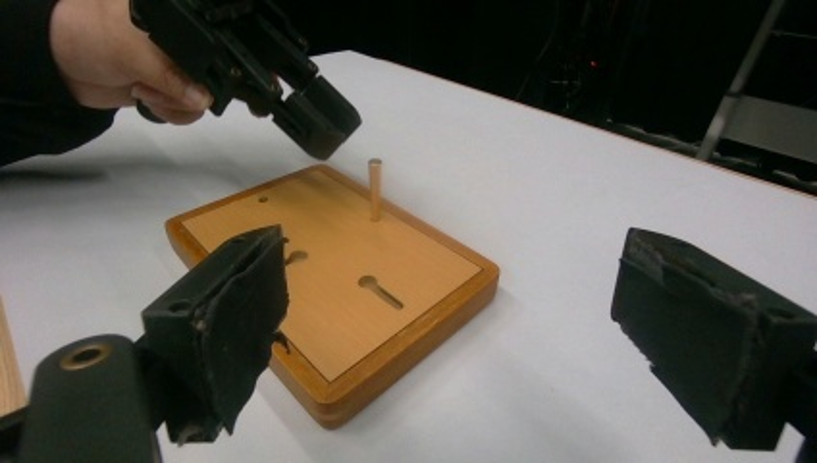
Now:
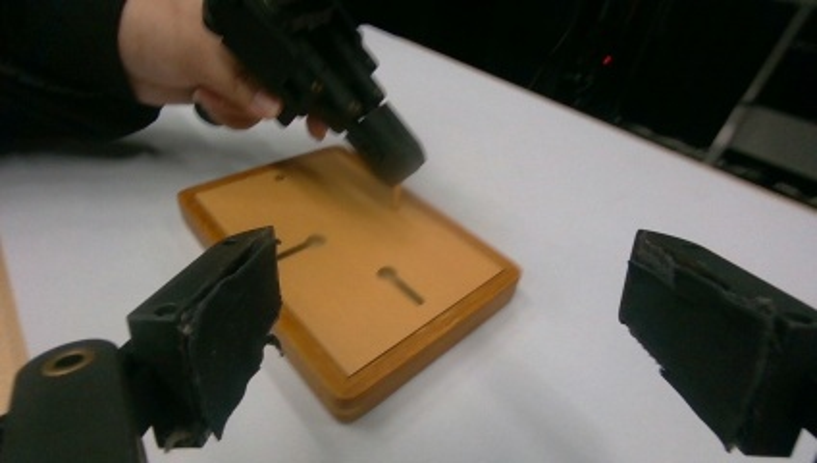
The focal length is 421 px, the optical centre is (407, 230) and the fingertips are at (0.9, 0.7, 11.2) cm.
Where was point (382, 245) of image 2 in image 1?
[362, 256]
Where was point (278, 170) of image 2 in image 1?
[262, 193]
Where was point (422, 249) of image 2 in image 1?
[402, 256]
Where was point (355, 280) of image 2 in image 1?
[336, 290]
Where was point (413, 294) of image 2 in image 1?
[393, 299]
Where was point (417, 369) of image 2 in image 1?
[401, 371]
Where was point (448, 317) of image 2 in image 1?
[428, 318]
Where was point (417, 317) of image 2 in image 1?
[397, 320]
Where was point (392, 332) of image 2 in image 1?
[373, 337]
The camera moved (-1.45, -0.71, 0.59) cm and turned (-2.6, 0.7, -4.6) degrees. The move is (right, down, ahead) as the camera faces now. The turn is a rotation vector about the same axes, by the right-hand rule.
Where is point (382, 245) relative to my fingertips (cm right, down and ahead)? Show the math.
Same point in image 1: (362, 256)
Lens distortion: small
Without the rotation = (362, 256) rotated by (2.6, -0.7, 4.6) degrees = (356, 233)
Disparity in x = 356 - 382 = -26 px
Pixels from centre = 356 - 407 = -51 px
Depth = (focal length * move right - pixels from centre * move ahead) / disparity = (421 * (-1.45) - (-51) * 0.59) / (-26) = (-610.45 - (-30.09)) / (-26) = -580.36 / (-26) = 22.3 cm
Right of the camera = (x - centre x) * depth / focal length = (382 - 407) * 22.3 / 421 = -1.3 cm
Down from the camera = (y - centre y) * depth / focal length = (245 - 230) * 22.3 / 421 = 0.8 cm
Offset = (right, down, depth) - fingertips = (-1.3, 0.8, 22.3) - (0.9, 0.7, 11.2) = (-2.2, 0.1, 11.1) cm
Between the fingers? no
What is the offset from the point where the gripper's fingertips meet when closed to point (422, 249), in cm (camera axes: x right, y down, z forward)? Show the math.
Same point in image 1: (402, 256)
Lens distortion: small
Without the rotation = (402, 256) rotated by (2.6, -0.7, 4.6) degrees = (396, 236)
Disparity in x = 396 - 422 = -26 px
Pixels from centre = 396 - 407 = -11 px
Depth = (focal length * move right - pixels from centre * move ahead) / disparity = (421 * (-1.45) - (-11) * 0.59) / (-26) = (-610.45 - (-6.49)) / (-26) = -603.96 / (-26) = 23.2 cm
Right of the camera = (x - centre x) * depth / focal length = (422 - 407) * 23.2 / 421 = 0.8 cm
Down from the camera = (y - centre y) * depth / focal length = (249 - 230) * 23.2 / 421 = 1.0 cm
Offset = (right, down, depth) - fingertips = (0.8, 1.0, 23.2) - (0.9, 0.7, 11.2) = (-0.1, 0.3, 12.0) cm
Between the fingers? no
